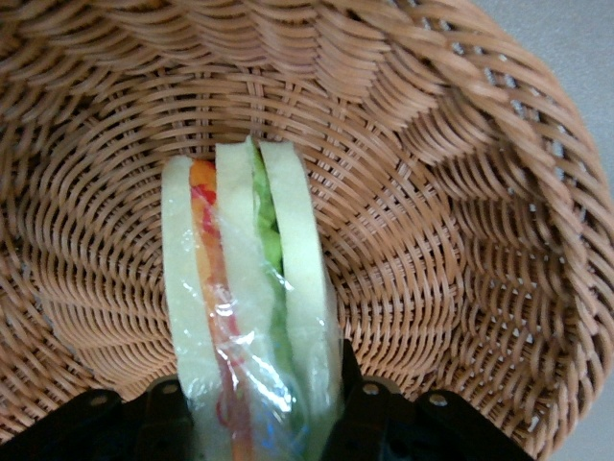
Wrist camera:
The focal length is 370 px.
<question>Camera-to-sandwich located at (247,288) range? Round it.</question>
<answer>11 cm.</answer>
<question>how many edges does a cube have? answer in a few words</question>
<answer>12 edges</answer>
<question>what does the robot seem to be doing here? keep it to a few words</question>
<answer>moving a sandwich into or out of a basket</answer>
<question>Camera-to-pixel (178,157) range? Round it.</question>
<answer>13 cm.</answer>
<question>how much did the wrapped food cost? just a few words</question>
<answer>can't tell from the photo</answer>
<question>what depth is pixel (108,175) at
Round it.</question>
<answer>16 cm.</answer>
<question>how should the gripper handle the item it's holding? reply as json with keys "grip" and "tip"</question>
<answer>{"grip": "gentle", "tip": "squeeze lightly so the soft bread and filling don't get crushed"}</answer>
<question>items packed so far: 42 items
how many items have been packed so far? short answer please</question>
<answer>42 items</answer>
